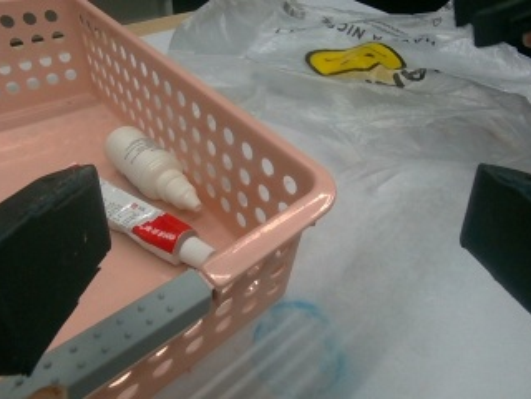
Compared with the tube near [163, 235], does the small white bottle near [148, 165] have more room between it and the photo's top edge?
No
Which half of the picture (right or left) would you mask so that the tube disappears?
Left
